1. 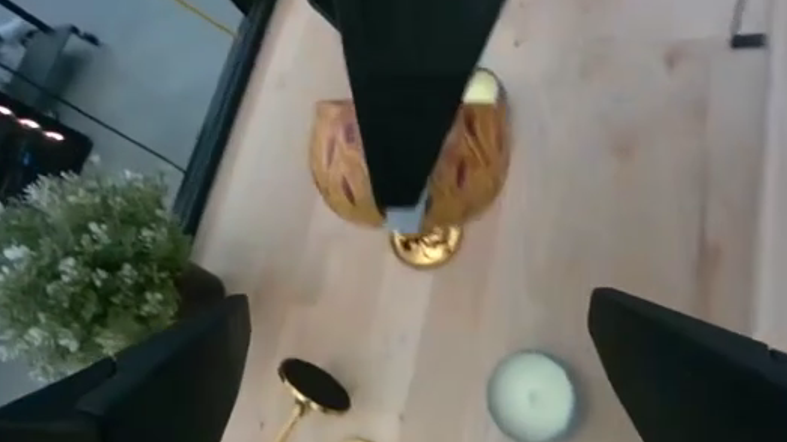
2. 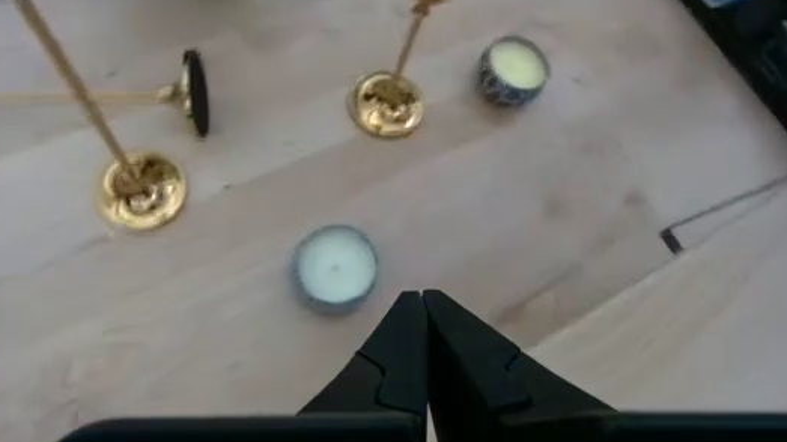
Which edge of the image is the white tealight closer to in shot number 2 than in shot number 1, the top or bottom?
Top
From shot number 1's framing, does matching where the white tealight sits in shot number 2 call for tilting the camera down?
Yes
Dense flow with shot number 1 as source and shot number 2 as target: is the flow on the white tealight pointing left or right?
Left
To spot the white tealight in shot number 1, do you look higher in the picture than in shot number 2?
No
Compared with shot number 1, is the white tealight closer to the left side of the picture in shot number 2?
Yes
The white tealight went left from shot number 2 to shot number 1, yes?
No
